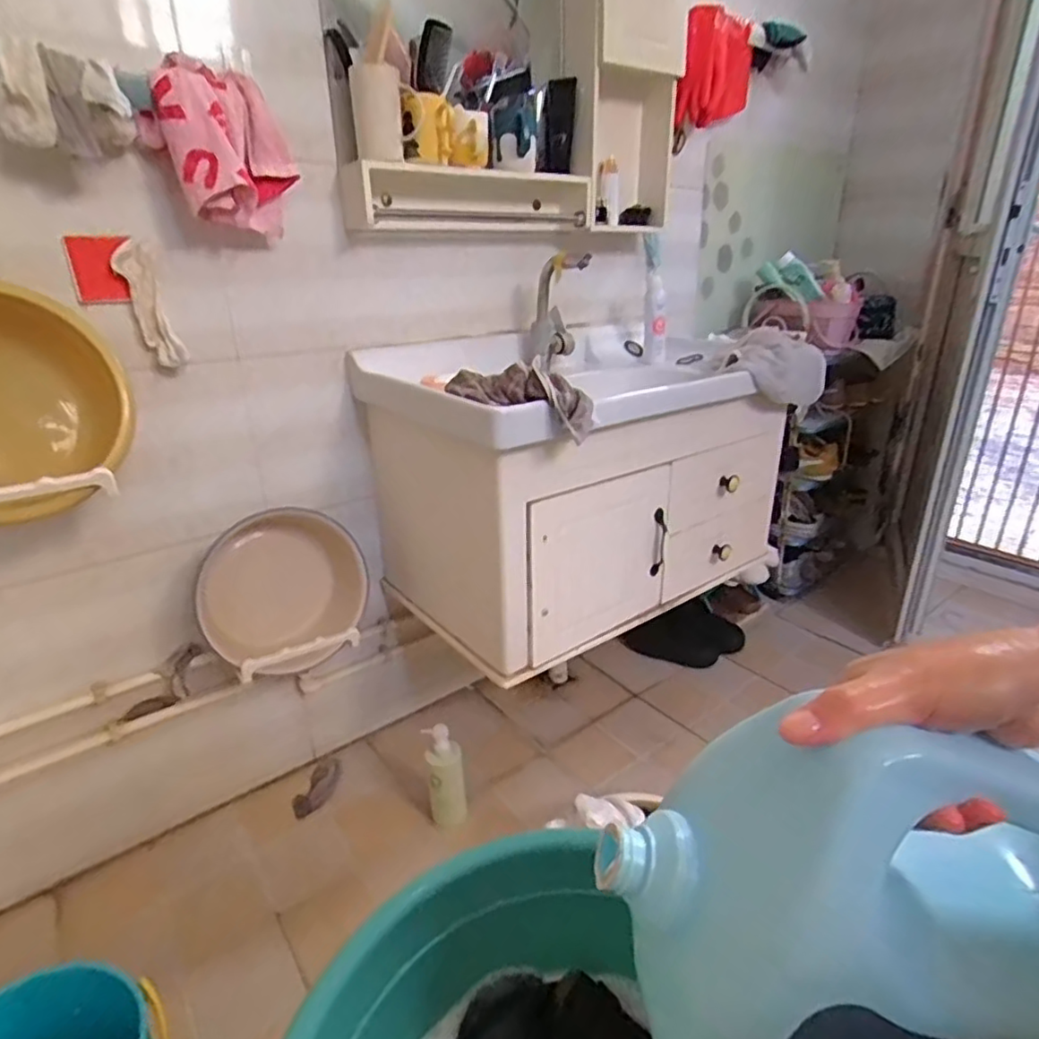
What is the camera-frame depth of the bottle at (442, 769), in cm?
120.2
